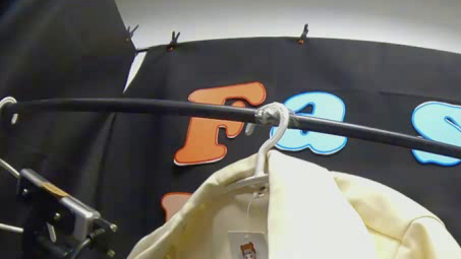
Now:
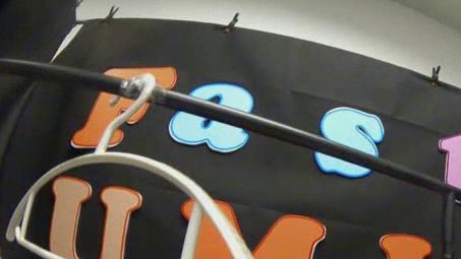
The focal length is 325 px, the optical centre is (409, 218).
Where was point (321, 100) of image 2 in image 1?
[407, 97]
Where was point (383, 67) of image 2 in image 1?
[457, 58]
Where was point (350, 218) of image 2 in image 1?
[452, 203]
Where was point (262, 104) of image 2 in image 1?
[353, 107]
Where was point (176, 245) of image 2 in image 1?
hidden
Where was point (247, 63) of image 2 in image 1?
[330, 70]
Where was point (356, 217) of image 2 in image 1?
[457, 202]
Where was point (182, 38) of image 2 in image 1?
[260, 53]
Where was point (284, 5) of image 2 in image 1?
[345, 9]
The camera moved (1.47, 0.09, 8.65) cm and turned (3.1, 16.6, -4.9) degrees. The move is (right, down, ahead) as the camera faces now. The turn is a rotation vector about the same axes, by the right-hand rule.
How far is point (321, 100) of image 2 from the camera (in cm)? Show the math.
Match in image 1: (407, 97)
Lens distortion: too large to triangulate
Depth by eye ≈ 97.8 cm
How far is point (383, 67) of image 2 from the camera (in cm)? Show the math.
Match in image 1: (457, 58)
Lens distortion: too large to triangulate
Depth by eye ≈ 112.9 cm
